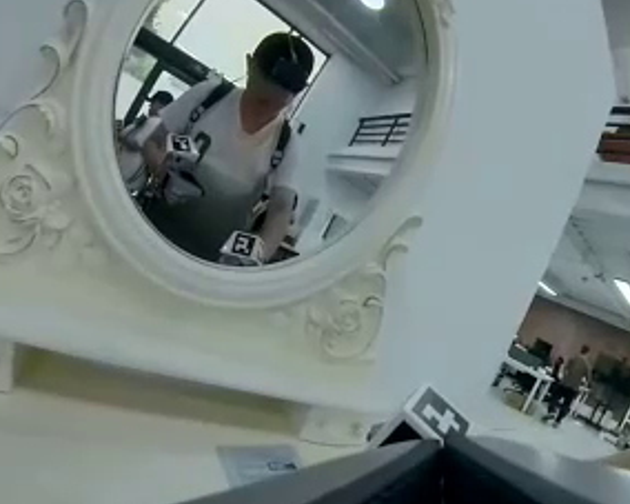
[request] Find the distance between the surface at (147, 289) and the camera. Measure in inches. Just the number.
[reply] 18.4
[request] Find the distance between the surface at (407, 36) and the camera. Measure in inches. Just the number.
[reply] 20.5
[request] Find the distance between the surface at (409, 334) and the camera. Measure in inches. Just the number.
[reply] 26.7
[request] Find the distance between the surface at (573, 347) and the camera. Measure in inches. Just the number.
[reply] 173.5
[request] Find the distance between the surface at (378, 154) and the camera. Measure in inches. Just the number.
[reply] 22.2
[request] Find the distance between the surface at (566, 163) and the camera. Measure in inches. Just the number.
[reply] 31.2
